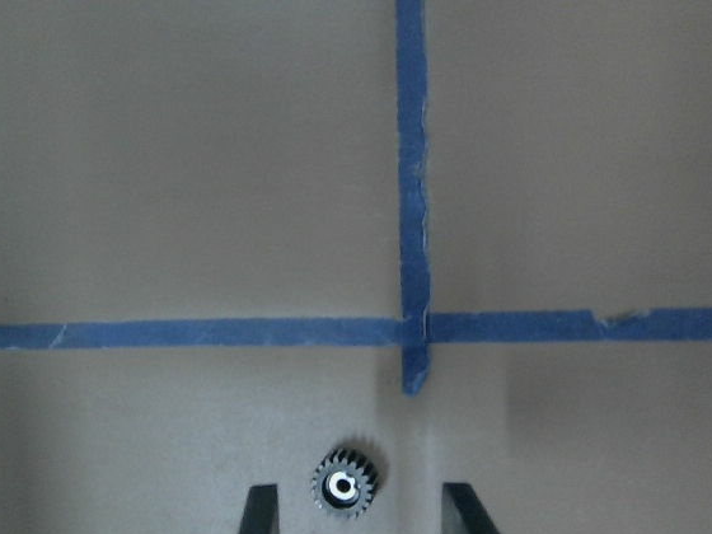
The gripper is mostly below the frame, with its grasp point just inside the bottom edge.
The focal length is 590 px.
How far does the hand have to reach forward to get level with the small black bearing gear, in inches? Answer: 1.8 inches
